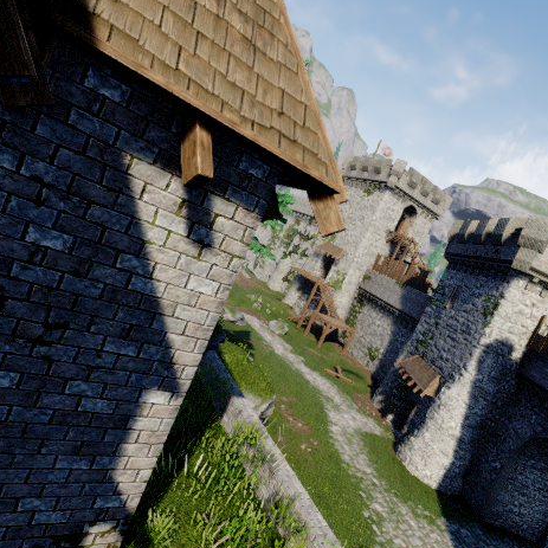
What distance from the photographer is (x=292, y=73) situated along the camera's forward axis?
4.37 m

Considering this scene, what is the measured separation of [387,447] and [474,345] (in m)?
8.95

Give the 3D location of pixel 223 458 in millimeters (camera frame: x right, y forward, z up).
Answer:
(-1135, 8709, -4232)

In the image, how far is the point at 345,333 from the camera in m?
47.4

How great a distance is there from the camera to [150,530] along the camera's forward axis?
6177 mm

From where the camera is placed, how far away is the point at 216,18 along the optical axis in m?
3.87

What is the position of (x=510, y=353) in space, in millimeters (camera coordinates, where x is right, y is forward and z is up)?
(14458, 22006, -4844)

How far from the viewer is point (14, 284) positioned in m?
3.73

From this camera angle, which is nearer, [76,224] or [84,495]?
[76,224]

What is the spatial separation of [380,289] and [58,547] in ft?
134

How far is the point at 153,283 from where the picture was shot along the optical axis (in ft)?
14.0

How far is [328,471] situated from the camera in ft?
63.1

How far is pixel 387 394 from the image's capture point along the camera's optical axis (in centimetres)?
3107

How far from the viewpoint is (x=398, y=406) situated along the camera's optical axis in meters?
29.2

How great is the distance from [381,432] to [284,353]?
11.6 meters

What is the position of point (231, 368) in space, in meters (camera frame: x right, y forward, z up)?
(-1.92, 17.77, -4.43)

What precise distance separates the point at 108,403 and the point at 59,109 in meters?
3.08

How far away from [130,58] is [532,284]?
24.7 metres

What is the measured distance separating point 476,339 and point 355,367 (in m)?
18.2

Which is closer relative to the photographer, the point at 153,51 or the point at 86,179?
the point at 153,51

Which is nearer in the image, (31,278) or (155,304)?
(31,278)

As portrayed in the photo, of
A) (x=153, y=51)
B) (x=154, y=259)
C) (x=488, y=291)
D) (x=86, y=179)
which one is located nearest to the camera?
(x=153, y=51)

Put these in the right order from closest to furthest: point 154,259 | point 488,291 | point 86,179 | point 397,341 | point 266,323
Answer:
point 86,179, point 154,259, point 488,291, point 397,341, point 266,323
